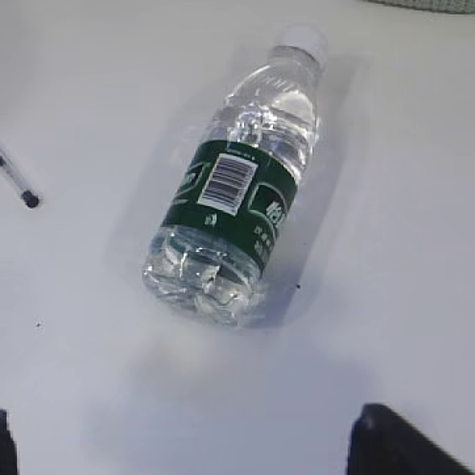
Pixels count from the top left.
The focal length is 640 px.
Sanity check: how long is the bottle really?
about 17.7 cm
